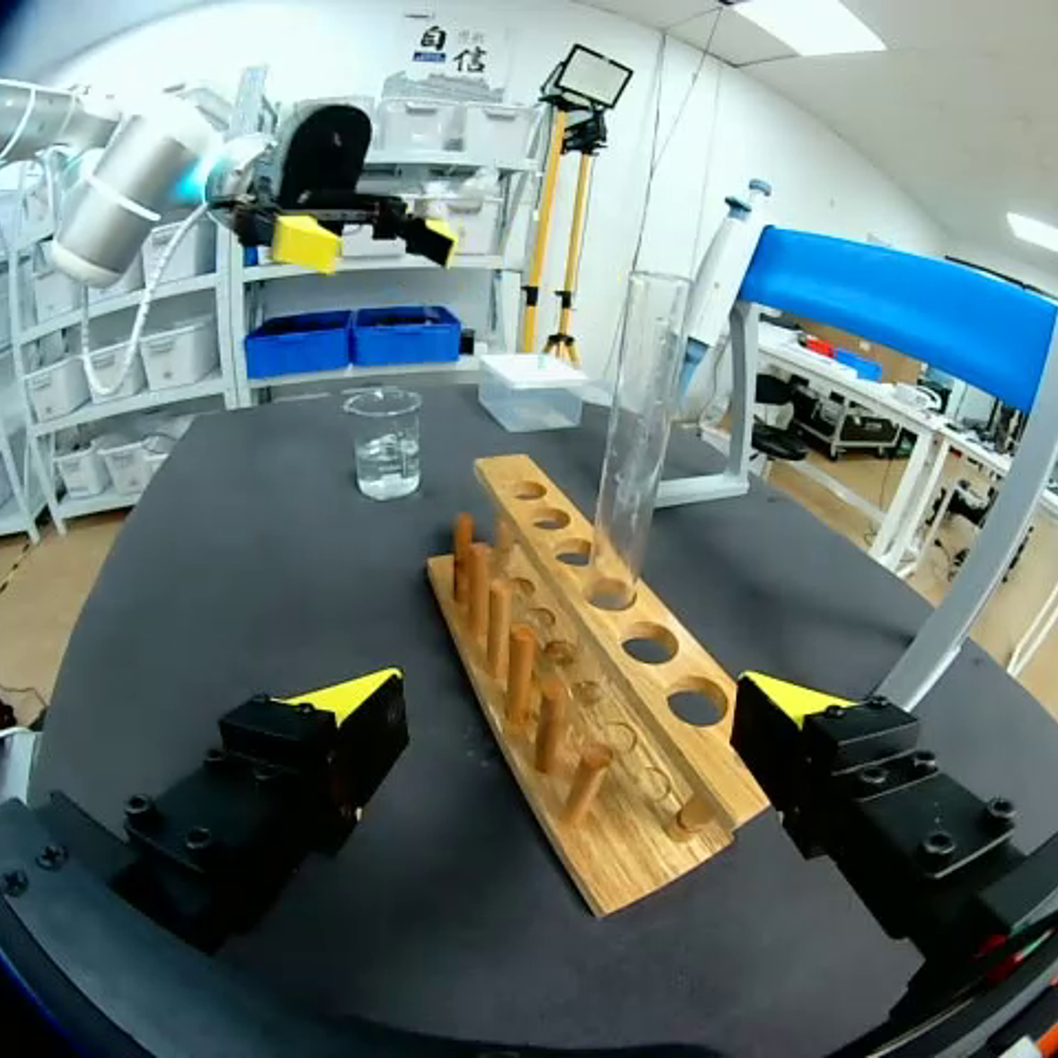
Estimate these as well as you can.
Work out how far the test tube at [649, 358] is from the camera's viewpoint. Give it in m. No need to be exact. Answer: About 0.14 metres.
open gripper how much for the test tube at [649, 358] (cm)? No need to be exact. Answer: About 2 centimetres.
